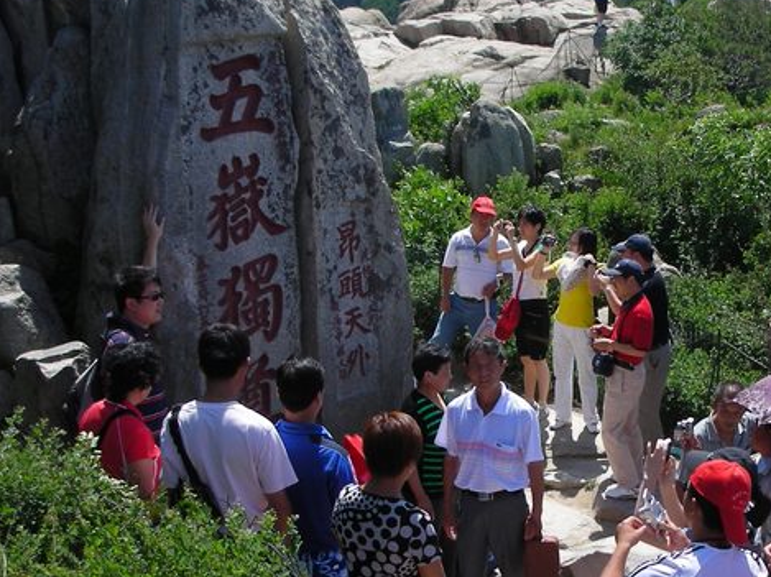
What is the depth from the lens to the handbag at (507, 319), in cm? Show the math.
Edge pixels: (516, 296), (499, 341)
Actual size across the line of sight: about 36.7 cm
Size in pixels = sqrt((516 - 499)^2 + (341 - 296)^2) = 48 px
Focal length: about 1550 px
Depth = focal length * actual size / size in pixels = 1550 * 36.7 / 48 = 1185.1 cm
